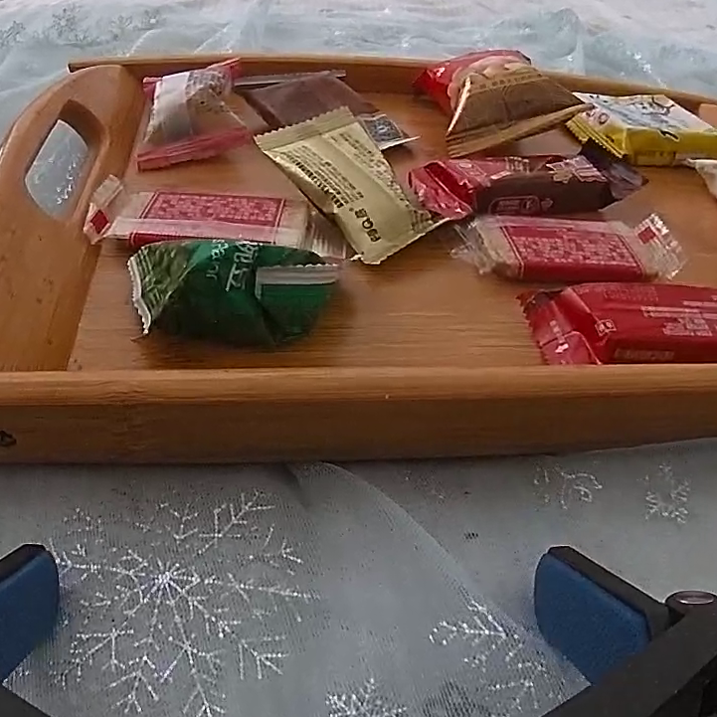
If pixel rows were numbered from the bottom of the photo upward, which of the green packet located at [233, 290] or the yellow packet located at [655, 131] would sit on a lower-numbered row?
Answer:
the green packet
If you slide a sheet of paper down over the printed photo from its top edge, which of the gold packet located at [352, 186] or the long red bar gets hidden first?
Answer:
the gold packet
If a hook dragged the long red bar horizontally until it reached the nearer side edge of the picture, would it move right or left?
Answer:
right
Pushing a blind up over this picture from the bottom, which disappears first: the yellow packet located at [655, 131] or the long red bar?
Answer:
the long red bar
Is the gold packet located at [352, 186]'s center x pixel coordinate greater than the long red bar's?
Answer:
no
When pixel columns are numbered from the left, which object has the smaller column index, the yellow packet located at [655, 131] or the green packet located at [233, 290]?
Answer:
the green packet
